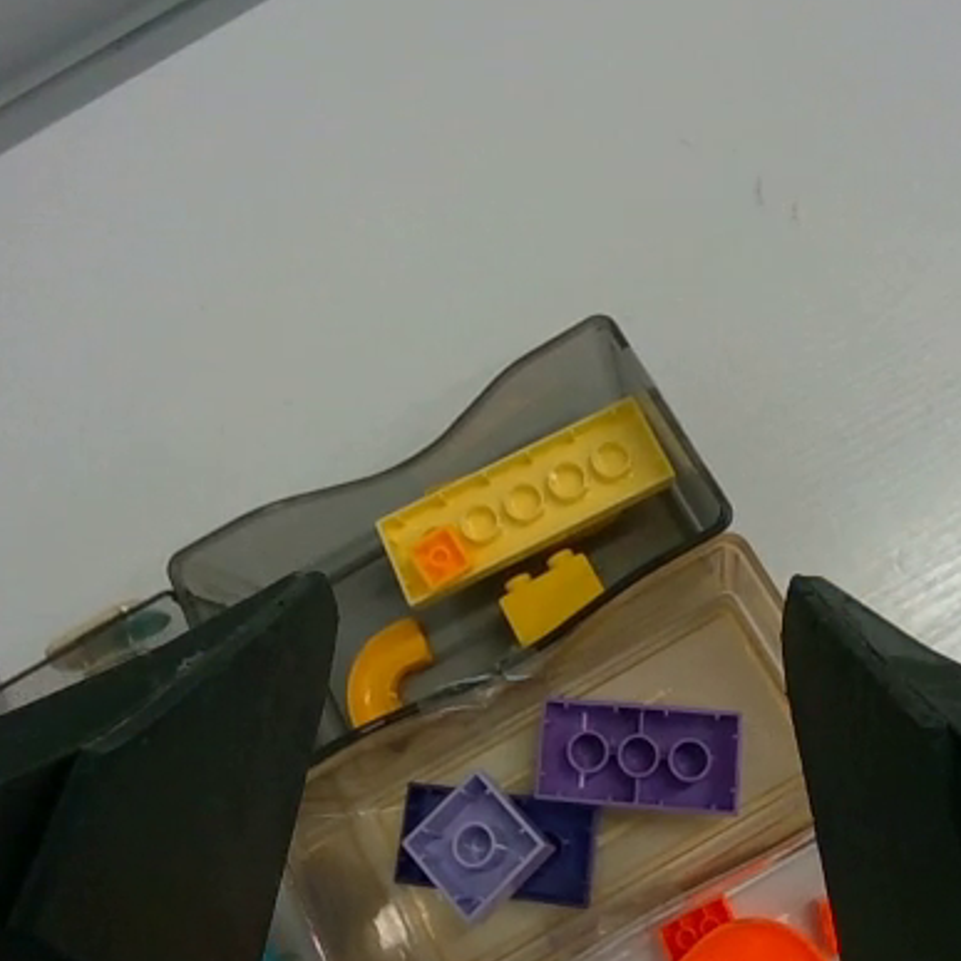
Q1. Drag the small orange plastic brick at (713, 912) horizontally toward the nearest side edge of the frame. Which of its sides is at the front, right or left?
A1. right

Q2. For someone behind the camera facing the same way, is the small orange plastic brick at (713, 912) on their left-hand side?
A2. no

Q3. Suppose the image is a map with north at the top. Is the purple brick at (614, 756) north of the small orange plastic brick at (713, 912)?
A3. yes

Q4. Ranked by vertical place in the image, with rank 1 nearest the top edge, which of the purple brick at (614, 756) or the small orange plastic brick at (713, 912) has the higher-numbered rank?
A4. the small orange plastic brick

